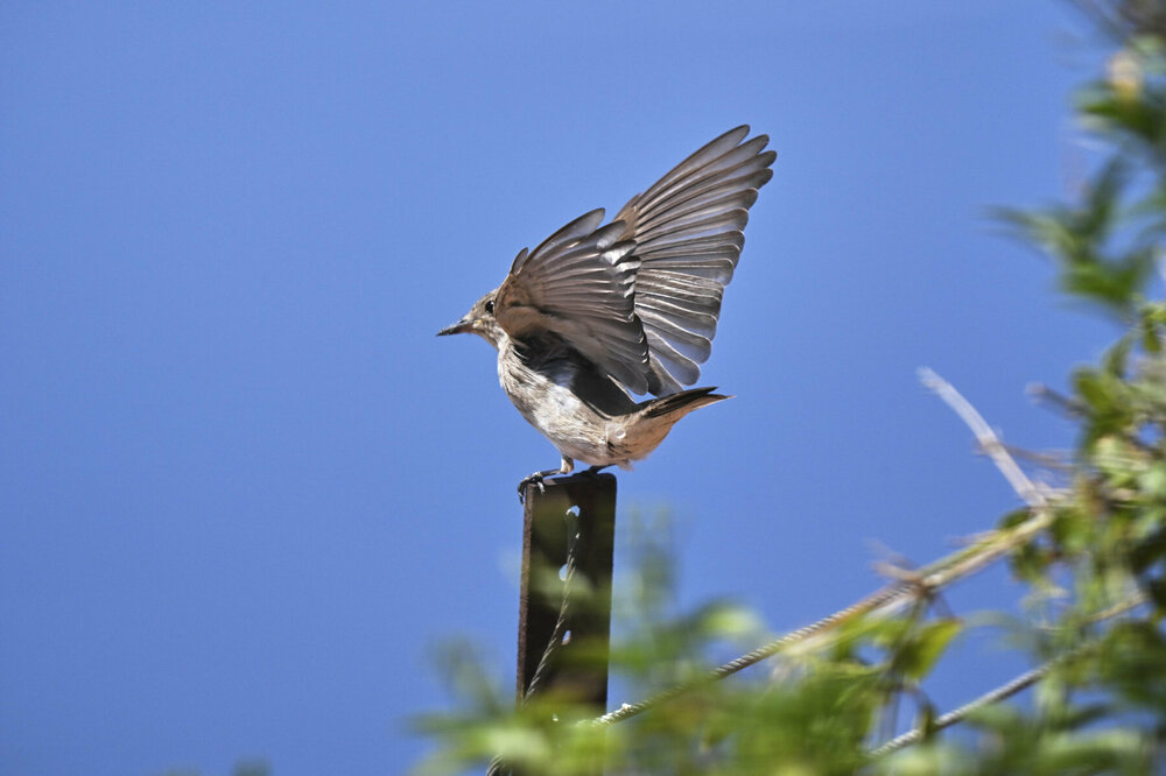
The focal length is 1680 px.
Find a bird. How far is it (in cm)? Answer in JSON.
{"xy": [623, 310], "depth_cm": 70.6}
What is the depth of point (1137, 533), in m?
0.44
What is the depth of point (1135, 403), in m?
0.45
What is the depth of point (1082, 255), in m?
0.42
